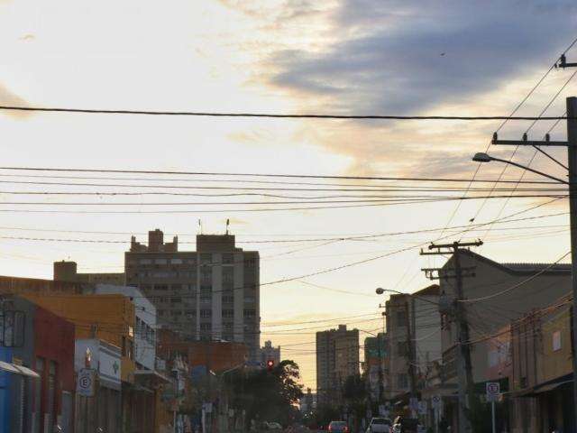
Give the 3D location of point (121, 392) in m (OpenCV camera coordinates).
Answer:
(-9.63, 10.14, 64.00)

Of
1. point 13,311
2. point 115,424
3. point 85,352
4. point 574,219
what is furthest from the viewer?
point 115,424

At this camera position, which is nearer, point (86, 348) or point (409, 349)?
point (86, 348)

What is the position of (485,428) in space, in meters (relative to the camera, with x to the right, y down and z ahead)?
(8.83, 9.48, 49.84)

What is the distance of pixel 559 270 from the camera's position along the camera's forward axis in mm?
73062

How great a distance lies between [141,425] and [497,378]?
2528cm

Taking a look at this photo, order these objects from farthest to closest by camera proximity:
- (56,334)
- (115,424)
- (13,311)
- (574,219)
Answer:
(115,424) → (56,334) → (13,311) → (574,219)

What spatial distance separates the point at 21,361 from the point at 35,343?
2.22 metres

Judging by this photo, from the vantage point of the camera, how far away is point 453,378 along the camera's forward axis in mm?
78375

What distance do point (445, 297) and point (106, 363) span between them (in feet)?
60.1

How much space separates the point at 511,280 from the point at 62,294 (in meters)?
30.3

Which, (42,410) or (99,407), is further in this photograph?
(99,407)

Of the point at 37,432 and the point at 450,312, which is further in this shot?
the point at 450,312

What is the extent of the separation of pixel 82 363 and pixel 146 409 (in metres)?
26.9

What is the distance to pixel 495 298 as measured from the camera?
76375 mm

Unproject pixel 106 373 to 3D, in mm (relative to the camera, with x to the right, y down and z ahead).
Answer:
(-9347, 8049, 57219)

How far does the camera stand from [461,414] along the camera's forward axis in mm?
50781

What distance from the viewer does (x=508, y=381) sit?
57.3m

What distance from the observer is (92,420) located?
176ft

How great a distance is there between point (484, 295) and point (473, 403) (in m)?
29.3

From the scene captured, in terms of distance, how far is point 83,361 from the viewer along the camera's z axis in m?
51.6

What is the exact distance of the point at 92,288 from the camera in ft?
238

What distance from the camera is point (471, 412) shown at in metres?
49.3
